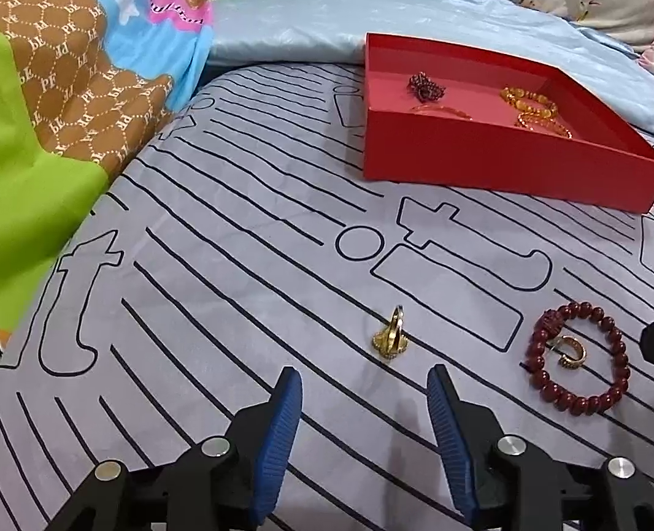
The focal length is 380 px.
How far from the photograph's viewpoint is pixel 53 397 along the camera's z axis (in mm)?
130

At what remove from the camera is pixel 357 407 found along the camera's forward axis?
0.137m

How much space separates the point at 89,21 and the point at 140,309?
29.5 centimetres

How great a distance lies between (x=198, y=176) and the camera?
9.44 inches

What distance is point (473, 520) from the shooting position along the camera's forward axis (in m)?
0.059

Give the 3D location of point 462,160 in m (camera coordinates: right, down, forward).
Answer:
(0.084, -0.066, 0.218)

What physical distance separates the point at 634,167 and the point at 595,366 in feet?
0.527

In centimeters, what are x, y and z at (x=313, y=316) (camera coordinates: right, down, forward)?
(-0.6, 2.2, 16.5)

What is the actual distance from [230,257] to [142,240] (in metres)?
0.058

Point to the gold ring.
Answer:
(393, 336)

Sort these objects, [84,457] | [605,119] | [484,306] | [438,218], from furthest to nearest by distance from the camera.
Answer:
[605,119] → [438,218] → [484,306] → [84,457]

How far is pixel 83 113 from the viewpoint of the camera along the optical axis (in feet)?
0.886

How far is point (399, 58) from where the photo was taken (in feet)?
1.245

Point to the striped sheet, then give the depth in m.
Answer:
[215, 271], 0.183 m

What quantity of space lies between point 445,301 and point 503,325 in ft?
0.100

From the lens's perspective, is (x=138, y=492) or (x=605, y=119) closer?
(x=138, y=492)

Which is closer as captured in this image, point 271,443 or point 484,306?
point 271,443

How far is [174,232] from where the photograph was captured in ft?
0.666

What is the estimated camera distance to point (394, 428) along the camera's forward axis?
0.131 m
